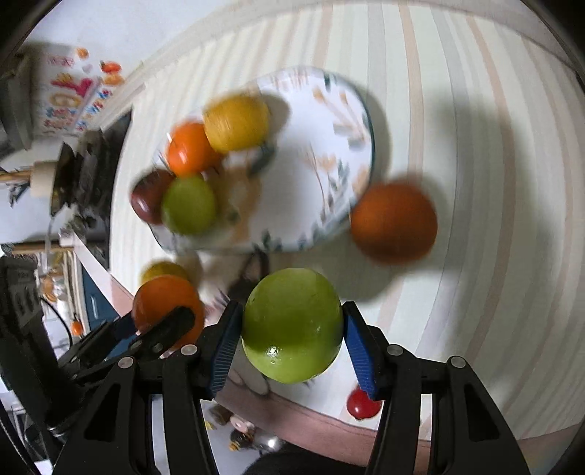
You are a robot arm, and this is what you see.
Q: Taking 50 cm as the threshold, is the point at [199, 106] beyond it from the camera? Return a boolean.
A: False
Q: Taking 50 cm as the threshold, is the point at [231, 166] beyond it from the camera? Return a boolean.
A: False
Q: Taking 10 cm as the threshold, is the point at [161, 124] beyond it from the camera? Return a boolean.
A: True
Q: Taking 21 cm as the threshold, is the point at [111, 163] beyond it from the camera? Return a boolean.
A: True
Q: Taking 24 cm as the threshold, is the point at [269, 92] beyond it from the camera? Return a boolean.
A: False
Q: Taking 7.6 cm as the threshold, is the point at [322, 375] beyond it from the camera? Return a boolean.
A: True
